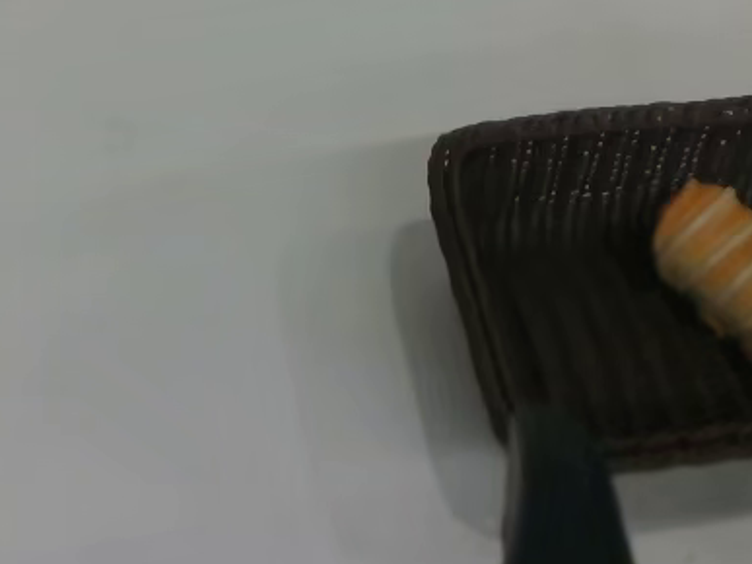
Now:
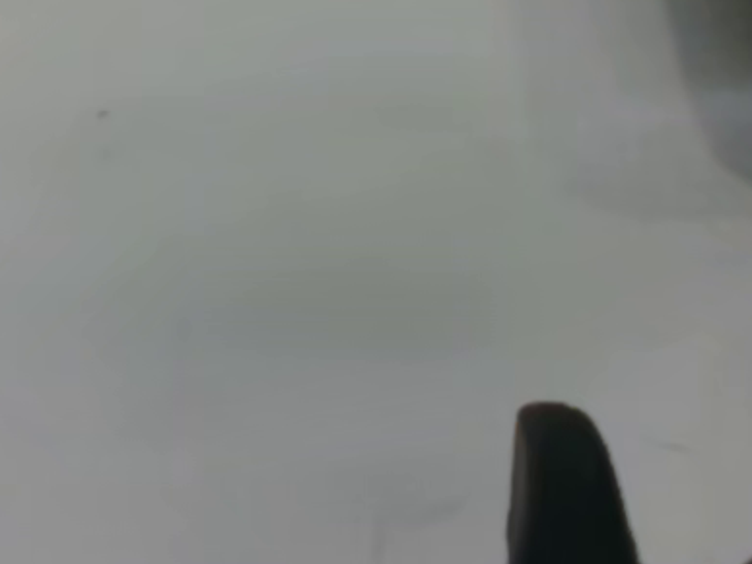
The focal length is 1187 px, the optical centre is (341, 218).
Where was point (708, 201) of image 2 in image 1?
[446, 550]
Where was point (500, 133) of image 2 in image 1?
[286, 496]
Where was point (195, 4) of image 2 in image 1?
[33, 387]
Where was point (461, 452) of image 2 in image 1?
out of view
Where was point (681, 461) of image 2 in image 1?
out of view
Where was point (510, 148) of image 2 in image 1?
[294, 510]
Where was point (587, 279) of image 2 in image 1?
out of view
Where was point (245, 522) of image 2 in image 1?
out of view
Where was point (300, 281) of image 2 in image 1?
out of view
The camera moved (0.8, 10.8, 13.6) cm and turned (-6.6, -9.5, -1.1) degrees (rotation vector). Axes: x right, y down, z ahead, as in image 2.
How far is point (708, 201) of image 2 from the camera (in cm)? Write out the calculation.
Same point in image 1: (446, 550)
Lens distortion: small
Corrected for the turn = (446, 550) rotated by (6.6, 9.5, 1.1) degrees = (639, 417)
Shift in y = 417 - 201 = 216 px
Pixels from centre = 417 - 218 = 199 px
Depth = (focal length × move down - pixels from centre × move ahead) / shift = (1187 × 10.8 - 199 × 13.6) / 216 = (12819.6 - 2706.4) / 216 = 10113.2 / 216 = 46.8 cm
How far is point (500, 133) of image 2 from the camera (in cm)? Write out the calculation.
Same point in image 1: (286, 496)
Lens distortion: small
Corrected for the turn = (286, 496) rotated by (6.6, 9.5, 1.1) degrees = (479, 357)
Shift in y = 357 - 133 = 224 px
Pixels from centre = 357 - 218 = 139 px
Depth = (focal length × move down - pixels from centre × move ahead) / shift = (1187 × 10.8 - 139 × 13.6) / 224 = (12819.6 - 1890.4) / 224 = 10929.2 / 224 = 48.8 cm
